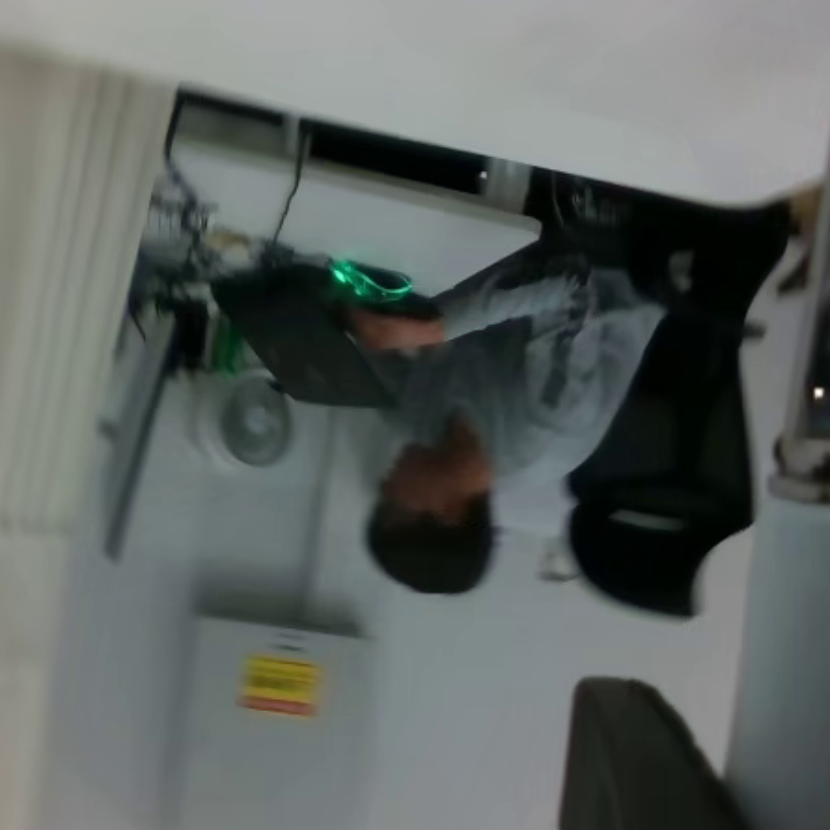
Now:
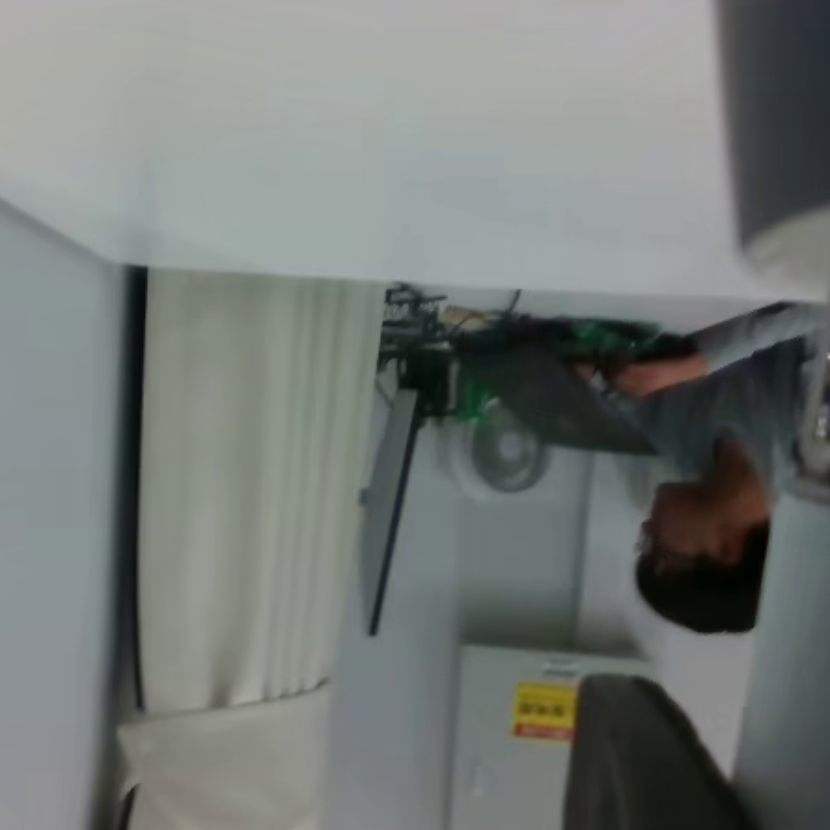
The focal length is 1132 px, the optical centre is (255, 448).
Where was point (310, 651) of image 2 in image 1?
[54, 484]
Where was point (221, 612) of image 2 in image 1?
out of view
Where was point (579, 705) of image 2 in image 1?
on the gripper
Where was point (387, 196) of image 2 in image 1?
out of view
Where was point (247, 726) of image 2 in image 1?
out of view
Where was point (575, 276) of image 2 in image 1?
[358, 65]
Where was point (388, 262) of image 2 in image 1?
[181, 17]
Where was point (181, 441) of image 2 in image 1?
out of view
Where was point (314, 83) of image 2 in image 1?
out of view
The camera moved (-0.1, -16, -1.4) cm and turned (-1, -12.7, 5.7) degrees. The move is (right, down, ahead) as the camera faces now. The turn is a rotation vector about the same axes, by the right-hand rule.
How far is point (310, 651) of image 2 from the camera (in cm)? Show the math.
Match in image 1: (54, 484)
Lens distortion: small
With the camera's turn undone = (54, 484) rotated by (1, 12.7, -5.7) degrees = (310, 471)
Shift in y = 471 - 651 = -180 px
Pixels from centre = 471 - 448 = 23 px
Depth = (focal length * move down - pixels from centre * move ahead) / shift = (1132 * (-16) - 23 * (-1.4)) / (-180) = (-18112 - (-32.2)) / (-180) = -18079.8 / (-180) = 100.4 cm
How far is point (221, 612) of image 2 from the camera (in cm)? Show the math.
Match in image 1: out of view, so can't triangulate
Depth ~ 97.5 cm
